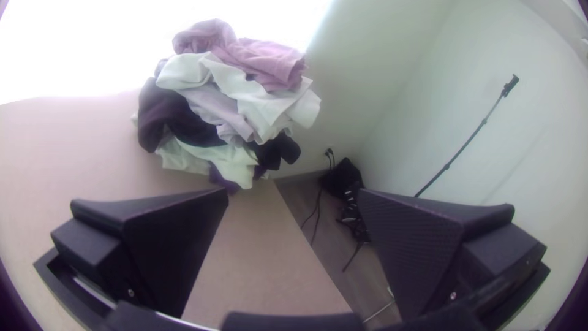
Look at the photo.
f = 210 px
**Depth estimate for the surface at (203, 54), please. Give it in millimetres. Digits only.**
282

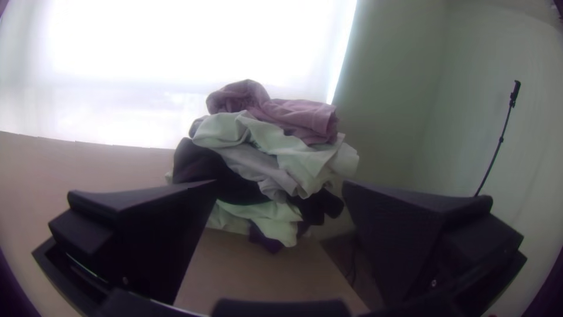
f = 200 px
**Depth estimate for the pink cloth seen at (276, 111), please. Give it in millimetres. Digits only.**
317

